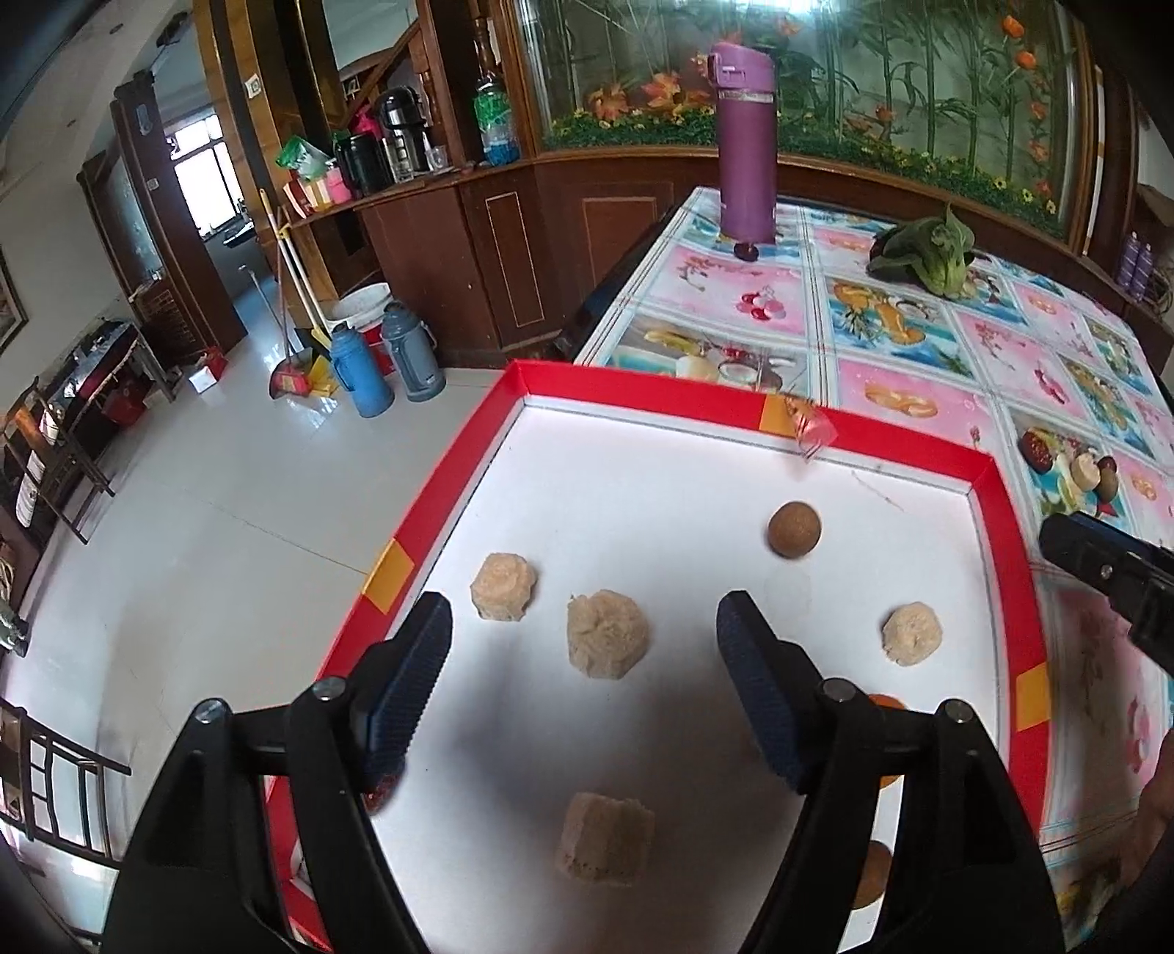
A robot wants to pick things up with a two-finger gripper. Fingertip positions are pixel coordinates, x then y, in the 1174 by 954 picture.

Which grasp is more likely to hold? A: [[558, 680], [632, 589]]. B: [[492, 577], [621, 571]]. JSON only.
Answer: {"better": "A", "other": "misses"}

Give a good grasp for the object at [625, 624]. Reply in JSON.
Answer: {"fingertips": [[537, 644], [678, 633]]}

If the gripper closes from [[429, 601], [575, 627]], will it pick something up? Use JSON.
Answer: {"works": false, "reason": "blocked"}

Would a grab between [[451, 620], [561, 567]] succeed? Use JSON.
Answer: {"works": true}

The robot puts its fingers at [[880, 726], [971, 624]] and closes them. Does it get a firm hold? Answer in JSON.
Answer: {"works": false, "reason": "slips"}

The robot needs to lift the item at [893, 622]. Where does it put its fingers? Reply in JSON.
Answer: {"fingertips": [[878, 594], [933, 685]]}

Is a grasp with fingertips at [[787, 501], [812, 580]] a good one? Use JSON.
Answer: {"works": true}

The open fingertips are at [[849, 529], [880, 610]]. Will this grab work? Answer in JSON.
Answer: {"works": false, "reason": "misses"}

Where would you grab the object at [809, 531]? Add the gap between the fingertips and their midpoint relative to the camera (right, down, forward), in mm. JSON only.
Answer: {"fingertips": [[778, 503], [798, 581]], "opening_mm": 37, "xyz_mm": [82, 23, 166]}

